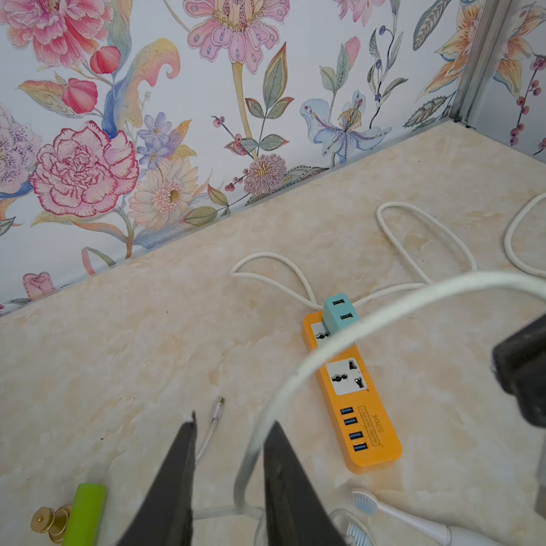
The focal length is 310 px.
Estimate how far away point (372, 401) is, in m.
0.31
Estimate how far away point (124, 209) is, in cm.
52.0
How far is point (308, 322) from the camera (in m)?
0.38
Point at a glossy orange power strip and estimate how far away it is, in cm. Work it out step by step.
Location: (368, 438)
Opposite edges: (332, 422), (380, 401)
Apparent size = sqrt((380 - 332)^2 + (422 - 401)^2) = 52 px
Real size: about 5.3 cm
Distance = focal length * real size / apparent size = 310 * 5.3 / 52 = 31.6 cm
